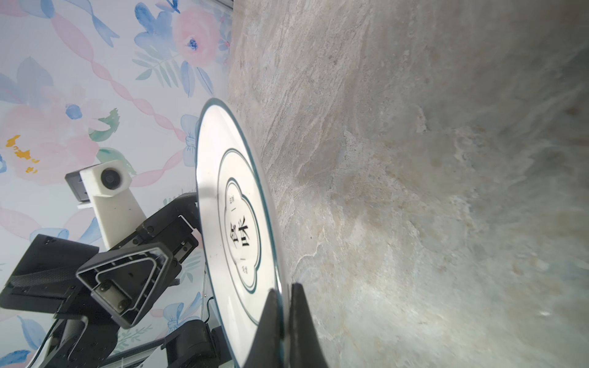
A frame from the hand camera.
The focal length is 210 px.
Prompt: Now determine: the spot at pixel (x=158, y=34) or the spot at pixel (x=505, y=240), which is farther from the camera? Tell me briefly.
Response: The spot at pixel (x=158, y=34) is further away.

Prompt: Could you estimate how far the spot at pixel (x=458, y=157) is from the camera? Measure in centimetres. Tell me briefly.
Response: The camera is 16.5 cm from the spot at pixel (x=458, y=157).

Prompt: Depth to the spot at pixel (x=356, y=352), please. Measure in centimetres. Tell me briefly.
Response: 23.5 cm from the camera.

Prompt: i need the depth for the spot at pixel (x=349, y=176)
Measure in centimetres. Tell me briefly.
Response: Roughly 24.8 cm from the viewpoint.

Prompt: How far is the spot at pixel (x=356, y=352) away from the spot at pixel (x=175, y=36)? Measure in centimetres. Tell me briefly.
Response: 74.1 cm

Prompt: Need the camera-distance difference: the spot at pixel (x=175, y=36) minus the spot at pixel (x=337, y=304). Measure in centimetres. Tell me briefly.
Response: The spot at pixel (x=175, y=36) sits 30.0 cm further back.

